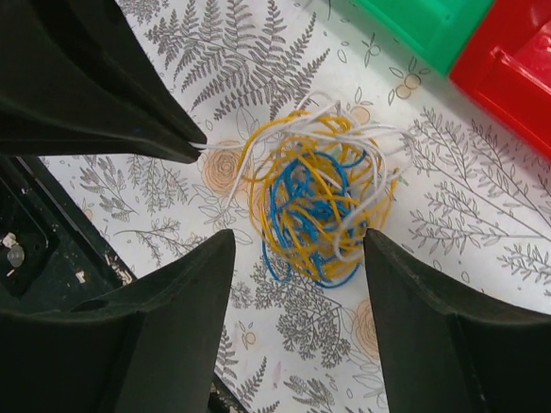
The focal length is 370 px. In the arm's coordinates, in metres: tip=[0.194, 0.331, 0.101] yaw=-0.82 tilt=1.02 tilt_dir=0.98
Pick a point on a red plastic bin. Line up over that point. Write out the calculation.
Red plastic bin: pixel (535, 49)
Where the gripper would land: (340, 236)
Gap right in the picture ≈ 0.104 m
Gap up in the picture ≈ 0.098 m
Picture right, in the arm's axes = (cos(yaw), sin(yaw)) = (cos(-0.82), sin(-0.82)) = (0.682, -0.731)
Picture up, in the arm's axes = (-sin(yaw), cos(yaw)) = (0.731, 0.682)
Move = gap right × picture right + gap up × picture up = 0.104 × (0.682, -0.731) + 0.098 × (0.731, 0.682) = (0.143, -0.009) m
New position = tip + move = (0.194, 0.331) + (0.143, -0.009) = (0.337, 0.322) m
Distance to move = √(0.143² + (-0.009)²) = 0.143 m
Lined up to begin with (within 0.02 m)? 0.143 ≥ 0.02, so no
